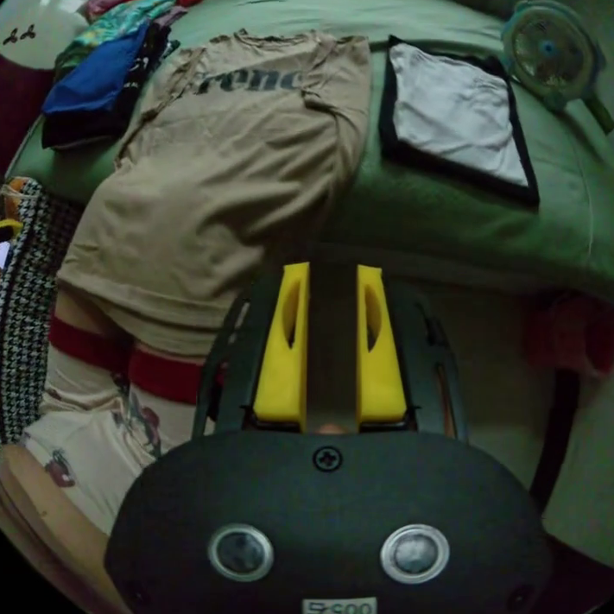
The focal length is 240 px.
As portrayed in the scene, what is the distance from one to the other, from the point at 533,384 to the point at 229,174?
1.202 m

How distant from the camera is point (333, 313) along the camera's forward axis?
2.218ft

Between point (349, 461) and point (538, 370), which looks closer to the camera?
point (349, 461)

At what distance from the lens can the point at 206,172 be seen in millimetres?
295

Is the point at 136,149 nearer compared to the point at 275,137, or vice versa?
the point at 275,137

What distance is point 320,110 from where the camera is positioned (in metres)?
0.319

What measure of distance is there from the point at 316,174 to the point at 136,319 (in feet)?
1.021

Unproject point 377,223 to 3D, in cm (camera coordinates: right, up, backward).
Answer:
(10.6, 12.6, -33.7)

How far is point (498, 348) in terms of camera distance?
0.714m

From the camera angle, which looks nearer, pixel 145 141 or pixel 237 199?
pixel 237 199

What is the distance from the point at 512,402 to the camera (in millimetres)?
681

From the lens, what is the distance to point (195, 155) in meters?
0.335

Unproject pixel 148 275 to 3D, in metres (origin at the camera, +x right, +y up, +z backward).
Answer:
(-0.196, 0.033, -0.264)

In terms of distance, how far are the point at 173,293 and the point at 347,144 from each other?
315 mm

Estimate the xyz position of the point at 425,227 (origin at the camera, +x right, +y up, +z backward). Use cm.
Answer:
(17.9, 11.9, -32.3)

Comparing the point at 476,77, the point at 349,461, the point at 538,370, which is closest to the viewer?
the point at 349,461

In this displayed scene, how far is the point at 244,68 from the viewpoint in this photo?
0.345 meters

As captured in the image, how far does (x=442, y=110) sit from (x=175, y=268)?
1.537 feet

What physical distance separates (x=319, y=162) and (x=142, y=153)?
0.370 metres

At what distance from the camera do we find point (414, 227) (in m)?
0.328

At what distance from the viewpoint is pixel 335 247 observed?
0.410m

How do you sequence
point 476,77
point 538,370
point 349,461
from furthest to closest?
point 538,370 > point 476,77 > point 349,461

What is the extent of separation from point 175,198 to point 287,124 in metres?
0.209
